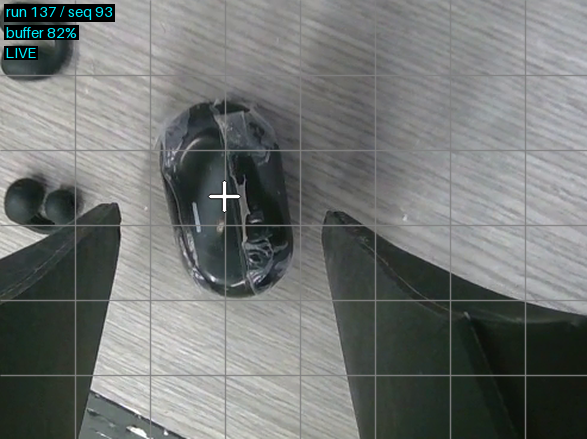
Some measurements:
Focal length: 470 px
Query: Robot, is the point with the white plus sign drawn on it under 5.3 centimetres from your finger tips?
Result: Yes
